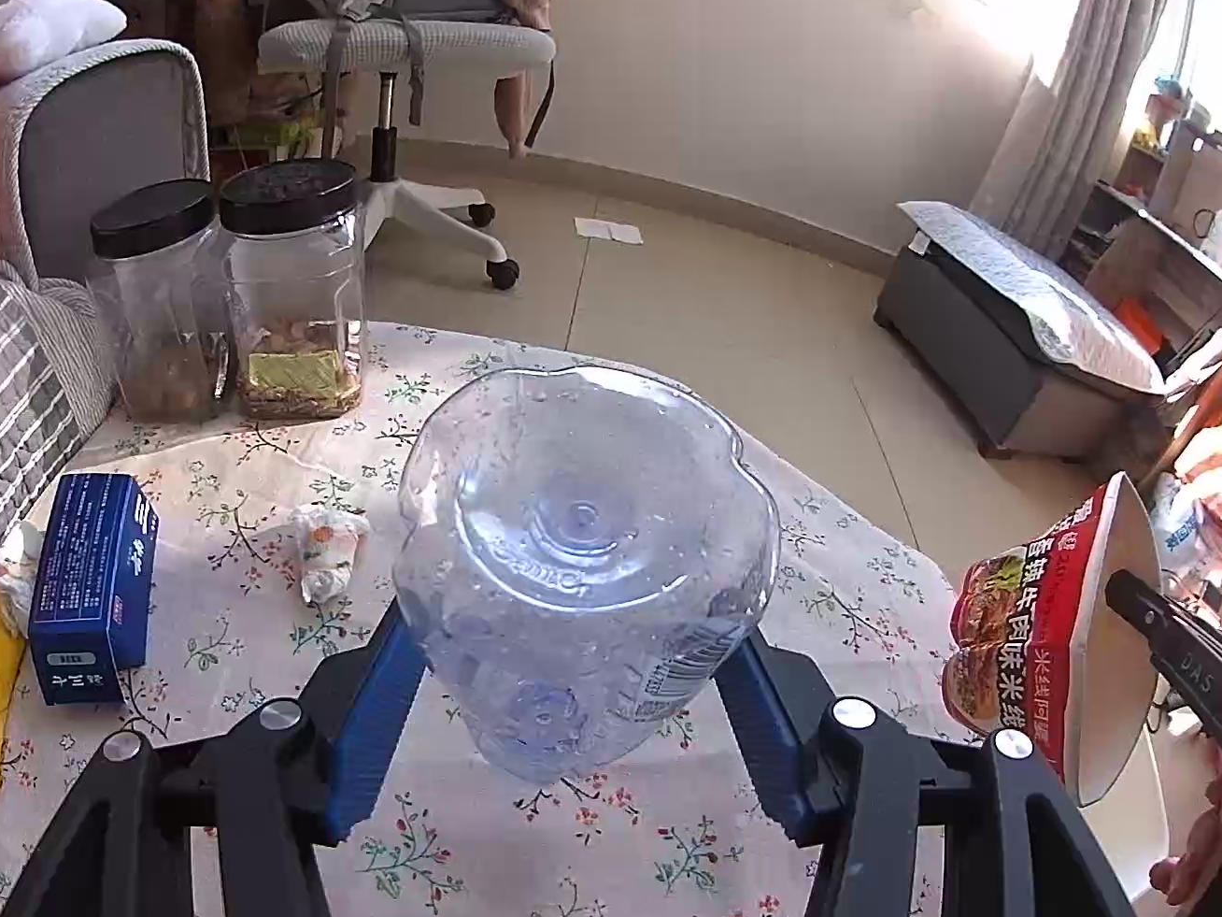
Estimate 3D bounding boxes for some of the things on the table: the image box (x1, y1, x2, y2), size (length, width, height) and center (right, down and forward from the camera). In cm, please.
1. small white wrapper: [292, 504, 371, 606]; [5.0, 4.1, 2.6]; [-15.2, 5.2, 27.5] cm

